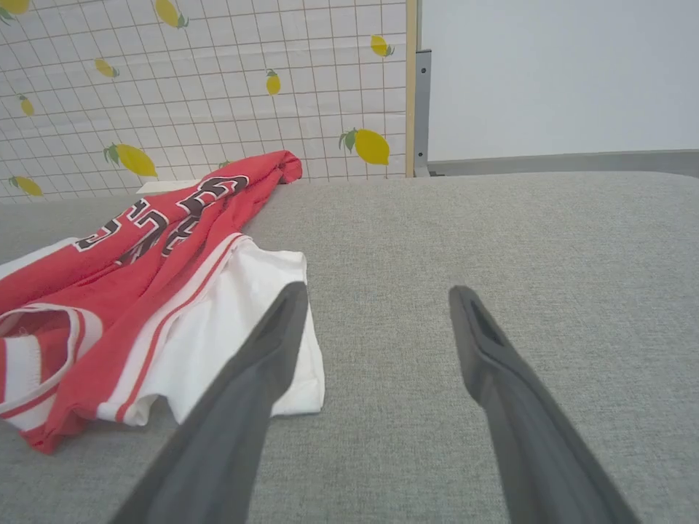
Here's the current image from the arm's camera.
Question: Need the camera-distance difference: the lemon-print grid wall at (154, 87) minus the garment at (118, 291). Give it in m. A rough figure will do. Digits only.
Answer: 0.48

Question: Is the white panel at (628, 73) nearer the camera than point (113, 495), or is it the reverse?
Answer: point (113, 495)

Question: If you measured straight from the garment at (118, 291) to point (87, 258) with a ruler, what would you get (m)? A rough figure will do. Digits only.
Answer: 0.04

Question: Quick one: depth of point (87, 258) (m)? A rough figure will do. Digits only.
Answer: 0.24

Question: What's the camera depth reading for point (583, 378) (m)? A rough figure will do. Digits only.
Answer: 0.18

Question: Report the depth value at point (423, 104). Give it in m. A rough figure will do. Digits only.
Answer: 0.84

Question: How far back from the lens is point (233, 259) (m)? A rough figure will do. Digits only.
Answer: 0.26

